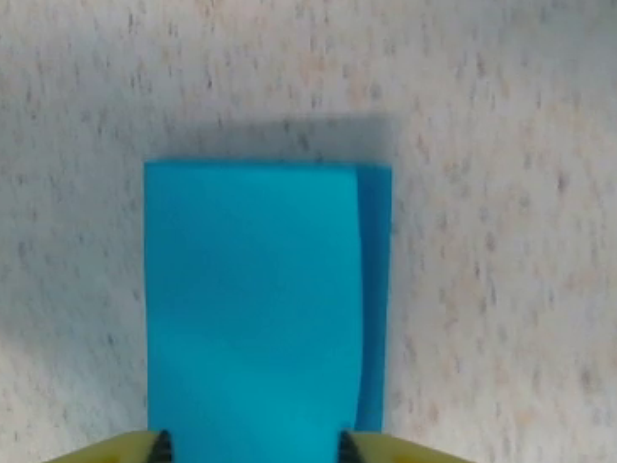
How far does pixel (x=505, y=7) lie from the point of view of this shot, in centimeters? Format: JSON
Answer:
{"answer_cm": 16.9}
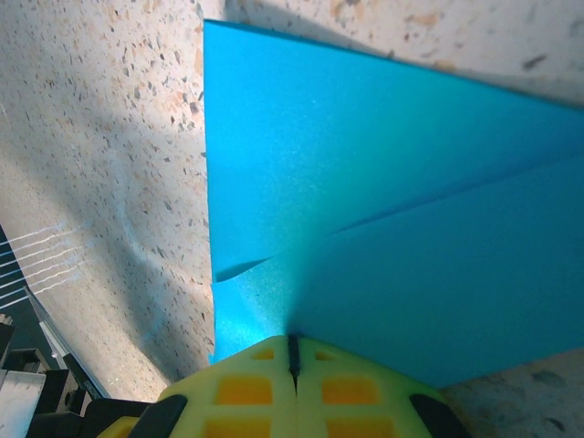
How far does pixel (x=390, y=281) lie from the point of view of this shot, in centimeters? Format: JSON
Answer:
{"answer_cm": 6.3}
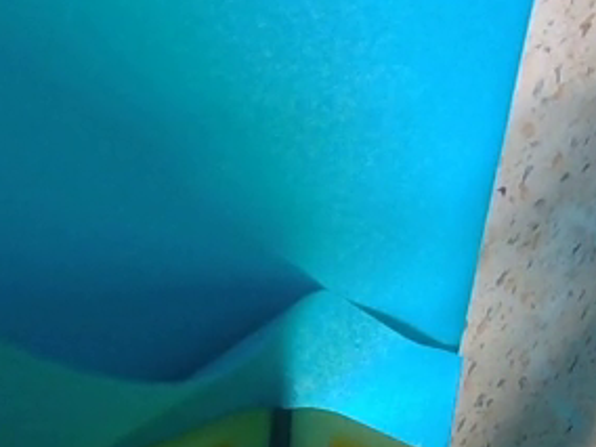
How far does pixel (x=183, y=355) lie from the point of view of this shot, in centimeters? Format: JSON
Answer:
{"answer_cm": 7.8}
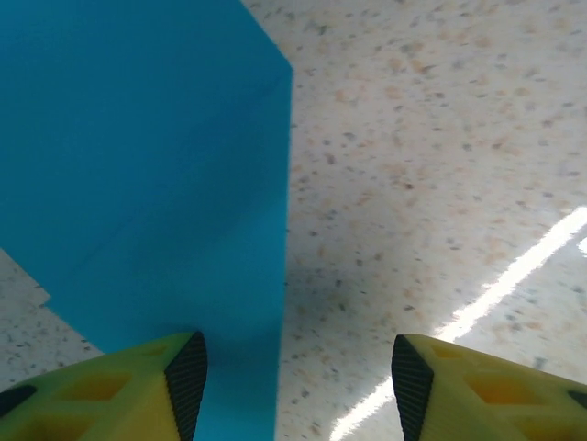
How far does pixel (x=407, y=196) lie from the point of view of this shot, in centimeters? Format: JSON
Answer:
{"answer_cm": 11.8}
